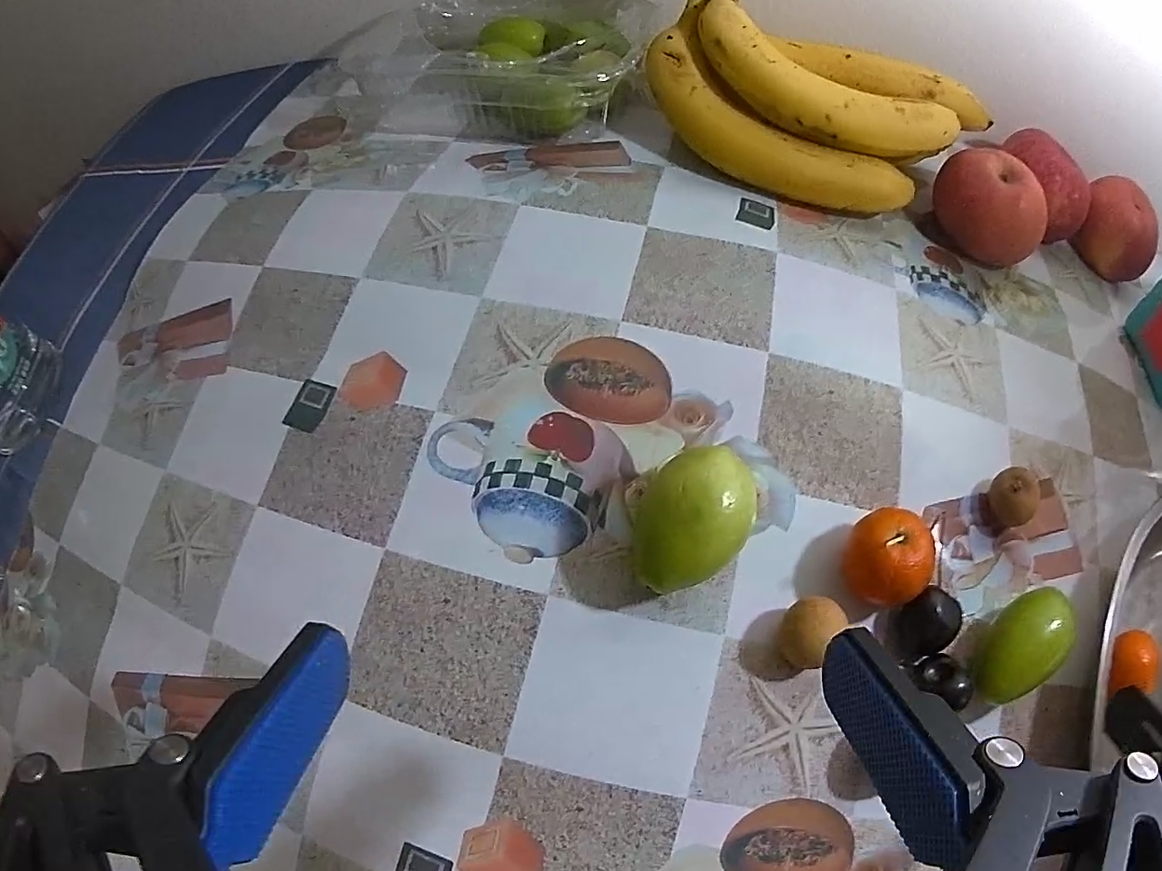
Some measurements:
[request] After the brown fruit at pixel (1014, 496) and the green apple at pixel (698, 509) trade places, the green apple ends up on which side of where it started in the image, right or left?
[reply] Right
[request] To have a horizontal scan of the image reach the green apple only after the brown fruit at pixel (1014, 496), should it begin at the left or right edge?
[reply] Right
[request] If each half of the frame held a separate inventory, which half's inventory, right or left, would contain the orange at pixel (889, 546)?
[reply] Right
